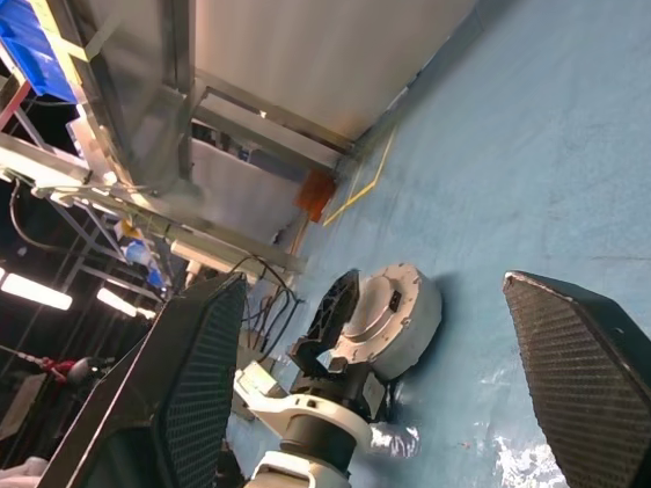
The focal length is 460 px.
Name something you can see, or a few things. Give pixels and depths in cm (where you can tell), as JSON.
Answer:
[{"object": "blue bin", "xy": [29, 24]}, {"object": "housing", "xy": [396, 310], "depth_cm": 32.8}]

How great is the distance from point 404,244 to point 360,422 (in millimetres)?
218

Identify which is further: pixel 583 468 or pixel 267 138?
pixel 267 138

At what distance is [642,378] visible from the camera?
6.3 cm

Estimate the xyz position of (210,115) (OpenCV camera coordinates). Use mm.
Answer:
(-262, -293, 1034)

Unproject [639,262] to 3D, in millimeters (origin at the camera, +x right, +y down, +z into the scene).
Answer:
(134, 8, 194)

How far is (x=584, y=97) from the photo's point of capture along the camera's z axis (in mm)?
280

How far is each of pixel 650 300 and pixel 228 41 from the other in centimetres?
82.7

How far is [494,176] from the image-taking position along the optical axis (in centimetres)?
34.6

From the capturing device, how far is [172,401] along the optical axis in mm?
64

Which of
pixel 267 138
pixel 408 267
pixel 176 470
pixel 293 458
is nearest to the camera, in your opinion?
pixel 176 470

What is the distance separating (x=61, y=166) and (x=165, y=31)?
12.34 inches

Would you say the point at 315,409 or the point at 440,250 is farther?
the point at 440,250

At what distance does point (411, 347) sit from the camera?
0.319 meters

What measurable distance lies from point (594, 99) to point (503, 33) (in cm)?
22.2

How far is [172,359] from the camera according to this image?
68 millimetres

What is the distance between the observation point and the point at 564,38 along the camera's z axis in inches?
13.11

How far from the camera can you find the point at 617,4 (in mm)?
290
